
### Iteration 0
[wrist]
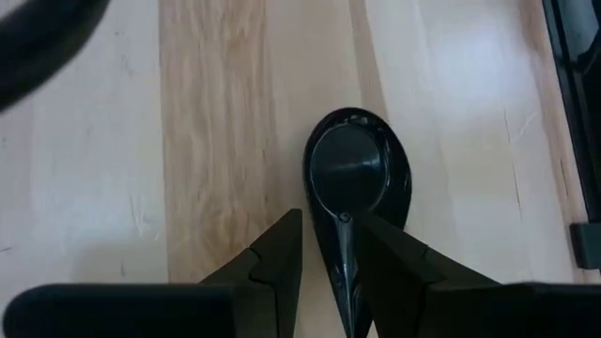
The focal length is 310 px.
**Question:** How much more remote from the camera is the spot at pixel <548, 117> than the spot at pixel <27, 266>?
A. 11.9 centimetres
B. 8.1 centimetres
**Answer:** B

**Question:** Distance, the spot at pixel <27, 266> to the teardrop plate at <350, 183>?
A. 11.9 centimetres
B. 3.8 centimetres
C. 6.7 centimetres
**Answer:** A

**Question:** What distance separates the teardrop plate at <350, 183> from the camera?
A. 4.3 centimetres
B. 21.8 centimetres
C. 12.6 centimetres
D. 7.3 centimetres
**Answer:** C

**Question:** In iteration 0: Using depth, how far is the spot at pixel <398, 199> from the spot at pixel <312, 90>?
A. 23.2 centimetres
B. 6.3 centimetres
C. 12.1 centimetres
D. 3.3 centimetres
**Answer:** B

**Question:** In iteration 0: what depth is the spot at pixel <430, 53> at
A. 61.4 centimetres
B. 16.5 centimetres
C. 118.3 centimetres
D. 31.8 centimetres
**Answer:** B


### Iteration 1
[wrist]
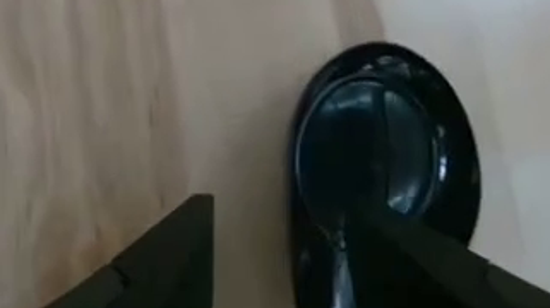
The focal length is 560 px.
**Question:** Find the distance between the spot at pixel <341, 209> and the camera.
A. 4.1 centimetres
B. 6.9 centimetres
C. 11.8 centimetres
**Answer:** C

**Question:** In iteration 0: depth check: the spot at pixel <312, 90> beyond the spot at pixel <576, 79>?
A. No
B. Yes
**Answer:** A

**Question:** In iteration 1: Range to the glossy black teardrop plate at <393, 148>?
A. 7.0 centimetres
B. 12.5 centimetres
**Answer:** B

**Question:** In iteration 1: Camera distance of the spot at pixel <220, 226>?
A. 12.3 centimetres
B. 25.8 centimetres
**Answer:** A

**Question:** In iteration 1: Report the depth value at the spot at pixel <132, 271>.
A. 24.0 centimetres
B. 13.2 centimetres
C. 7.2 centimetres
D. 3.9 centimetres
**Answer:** C

